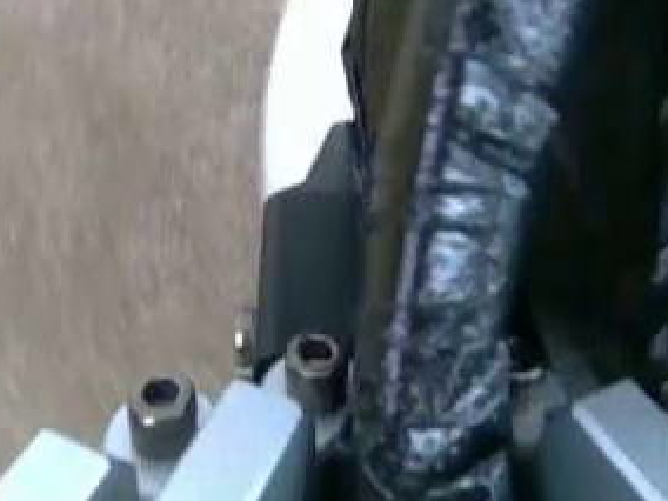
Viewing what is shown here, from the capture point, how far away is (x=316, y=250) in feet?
0.368

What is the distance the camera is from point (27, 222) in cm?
36.8

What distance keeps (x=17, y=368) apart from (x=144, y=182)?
9.5 centimetres

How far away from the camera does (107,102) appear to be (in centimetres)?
39.7

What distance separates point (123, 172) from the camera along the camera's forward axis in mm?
396

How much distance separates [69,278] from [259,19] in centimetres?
16.4

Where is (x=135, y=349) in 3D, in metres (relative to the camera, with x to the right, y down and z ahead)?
(-0.101, 0.037, 0.383)

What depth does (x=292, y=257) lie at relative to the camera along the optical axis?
0.367 ft

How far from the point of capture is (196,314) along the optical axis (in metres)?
0.403

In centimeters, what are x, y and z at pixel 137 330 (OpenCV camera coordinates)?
(-10.0, 3.0, 38.5)

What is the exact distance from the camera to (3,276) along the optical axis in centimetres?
35.8

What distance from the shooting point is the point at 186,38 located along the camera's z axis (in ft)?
1.397

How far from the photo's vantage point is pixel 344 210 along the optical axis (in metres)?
0.115

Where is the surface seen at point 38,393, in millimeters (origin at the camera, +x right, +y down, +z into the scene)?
(-140, 51, 358)
